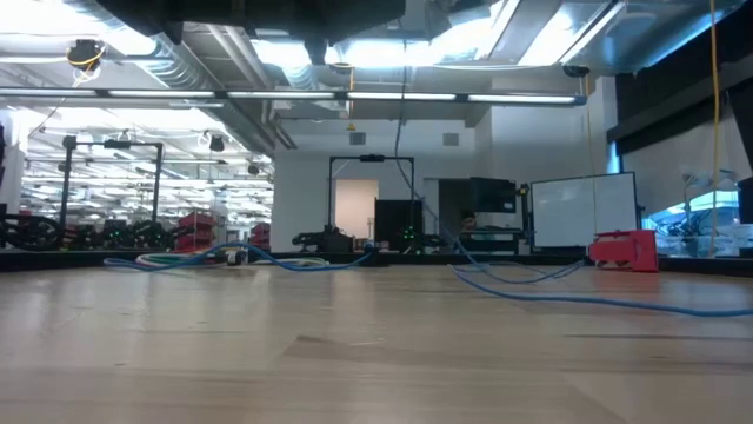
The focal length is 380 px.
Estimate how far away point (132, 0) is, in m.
0.332
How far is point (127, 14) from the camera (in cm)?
34.2
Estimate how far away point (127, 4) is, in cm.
33.2
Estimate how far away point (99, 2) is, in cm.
33.0
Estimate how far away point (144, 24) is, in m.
0.358
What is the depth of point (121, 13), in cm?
34.1
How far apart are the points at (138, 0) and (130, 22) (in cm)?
3.0
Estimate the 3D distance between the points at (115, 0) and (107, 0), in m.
0.006
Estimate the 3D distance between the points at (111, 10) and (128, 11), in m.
0.014
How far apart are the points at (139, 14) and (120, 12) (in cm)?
1.4
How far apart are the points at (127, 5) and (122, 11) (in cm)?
0.9
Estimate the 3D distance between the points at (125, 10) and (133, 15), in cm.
0.9
